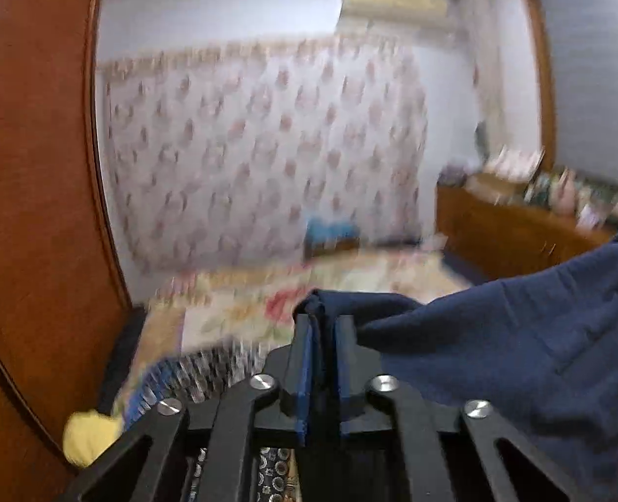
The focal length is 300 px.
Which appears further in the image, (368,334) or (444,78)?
(444,78)

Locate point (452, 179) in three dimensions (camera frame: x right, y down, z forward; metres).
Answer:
(1.032, -0.518, 1.984)

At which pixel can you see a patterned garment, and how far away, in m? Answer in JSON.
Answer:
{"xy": [197, 371], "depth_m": 0.319}

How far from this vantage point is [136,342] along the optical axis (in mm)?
857

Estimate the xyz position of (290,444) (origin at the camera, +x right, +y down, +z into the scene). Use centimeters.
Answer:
(-0.5, 4.9, 6.7)

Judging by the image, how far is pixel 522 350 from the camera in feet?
0.470

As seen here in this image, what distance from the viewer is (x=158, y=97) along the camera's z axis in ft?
5.247

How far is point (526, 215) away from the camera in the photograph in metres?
1.331

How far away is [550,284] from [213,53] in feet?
6.774

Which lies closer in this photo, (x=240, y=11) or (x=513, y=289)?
(x=513, y=289)

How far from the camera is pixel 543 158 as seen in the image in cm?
146.2

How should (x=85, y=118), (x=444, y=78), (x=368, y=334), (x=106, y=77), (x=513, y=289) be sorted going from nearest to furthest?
(x=368, y=334) < (x=513, y=289) < (x=85, y=118) < (x=106, y=77) < (x=444, y=78)

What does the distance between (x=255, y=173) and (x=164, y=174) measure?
0.610 metres

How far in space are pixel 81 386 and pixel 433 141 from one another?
2435 millimetres

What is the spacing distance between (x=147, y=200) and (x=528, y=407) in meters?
2.099

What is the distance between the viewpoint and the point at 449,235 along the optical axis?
210.1cm

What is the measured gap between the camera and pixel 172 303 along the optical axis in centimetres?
110.4

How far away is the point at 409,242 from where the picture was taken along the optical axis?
85.83 inches

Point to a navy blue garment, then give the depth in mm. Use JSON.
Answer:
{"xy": [554, 353], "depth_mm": 140}
